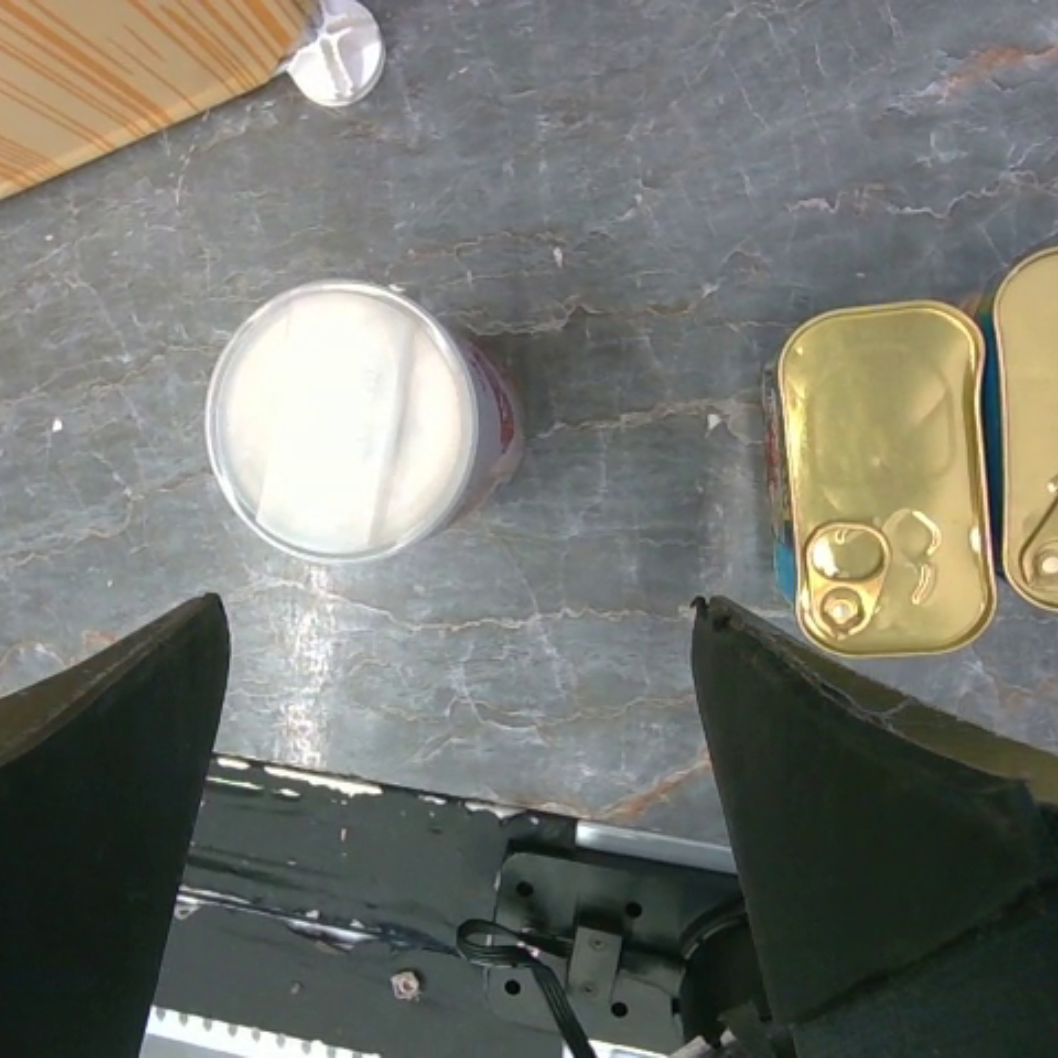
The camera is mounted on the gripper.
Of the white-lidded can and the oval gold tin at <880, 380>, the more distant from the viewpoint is the oval gold tin.
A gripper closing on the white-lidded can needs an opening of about 67 mm.
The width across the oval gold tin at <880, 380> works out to 52 mm.
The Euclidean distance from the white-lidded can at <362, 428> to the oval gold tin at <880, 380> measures 150 mm.
